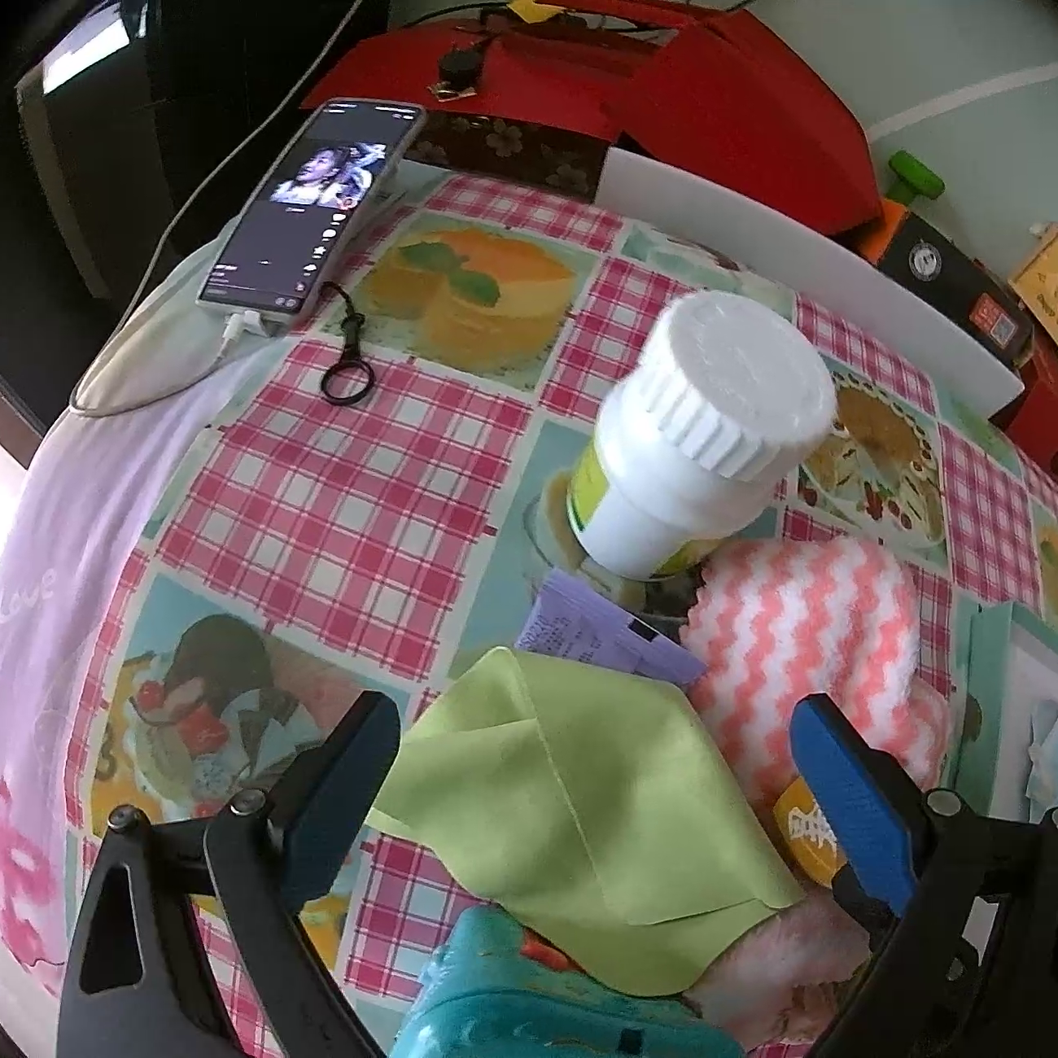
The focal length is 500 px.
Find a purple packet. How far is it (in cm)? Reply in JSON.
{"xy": [602, 636], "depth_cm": 16.6}
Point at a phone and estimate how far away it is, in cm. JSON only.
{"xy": [309, 212], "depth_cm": 18.4}
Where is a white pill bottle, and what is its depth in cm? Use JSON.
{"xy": [692, 440], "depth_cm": 11.0}
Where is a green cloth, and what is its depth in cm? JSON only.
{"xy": [586, 806], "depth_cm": 13.6}
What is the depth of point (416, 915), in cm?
13.0
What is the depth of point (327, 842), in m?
0.07
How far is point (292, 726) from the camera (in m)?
0.14
